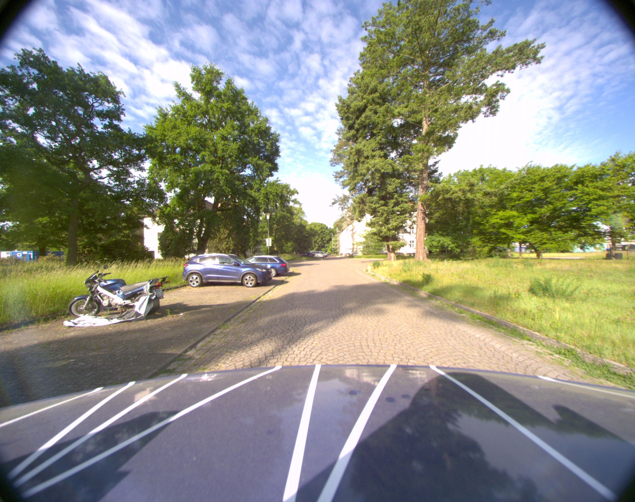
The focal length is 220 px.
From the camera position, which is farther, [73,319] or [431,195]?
[431,195]

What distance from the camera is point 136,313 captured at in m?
5.20

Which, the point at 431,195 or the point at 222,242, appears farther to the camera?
the point at 222,242

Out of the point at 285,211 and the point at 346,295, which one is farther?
the point at 285,211

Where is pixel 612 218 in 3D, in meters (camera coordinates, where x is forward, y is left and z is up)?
(19.02, -25.08, 2.99)

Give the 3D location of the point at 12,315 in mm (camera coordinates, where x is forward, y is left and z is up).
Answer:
(5069, 6953, -1405)

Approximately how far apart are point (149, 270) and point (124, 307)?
6942 mm

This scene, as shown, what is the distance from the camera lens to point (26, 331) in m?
5.01

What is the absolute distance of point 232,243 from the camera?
157 ft

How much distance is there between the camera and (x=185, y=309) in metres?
7.01

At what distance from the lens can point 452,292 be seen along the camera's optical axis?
7.57 metres

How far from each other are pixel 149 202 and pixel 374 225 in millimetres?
22766

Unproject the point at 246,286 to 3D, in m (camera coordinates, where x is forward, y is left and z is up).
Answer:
(10.47, 3.40, -1.55)

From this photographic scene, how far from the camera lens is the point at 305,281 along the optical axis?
42.8 feet

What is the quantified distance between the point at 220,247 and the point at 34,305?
43970mm

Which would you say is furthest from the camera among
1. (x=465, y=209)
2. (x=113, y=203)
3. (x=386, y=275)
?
(x=113, y=203)

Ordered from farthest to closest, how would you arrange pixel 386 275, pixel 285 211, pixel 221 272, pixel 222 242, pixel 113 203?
pixel 285 211
pixel 222 242
pixel 113 203
pixel 386 275
pixel 221 272

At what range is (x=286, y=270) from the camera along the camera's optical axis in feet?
50.2

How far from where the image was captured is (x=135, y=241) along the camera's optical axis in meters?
27.6

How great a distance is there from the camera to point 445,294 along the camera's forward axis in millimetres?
7765

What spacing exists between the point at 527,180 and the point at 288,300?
30418 mm

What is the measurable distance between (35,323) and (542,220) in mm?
39538

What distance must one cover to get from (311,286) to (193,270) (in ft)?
18.3
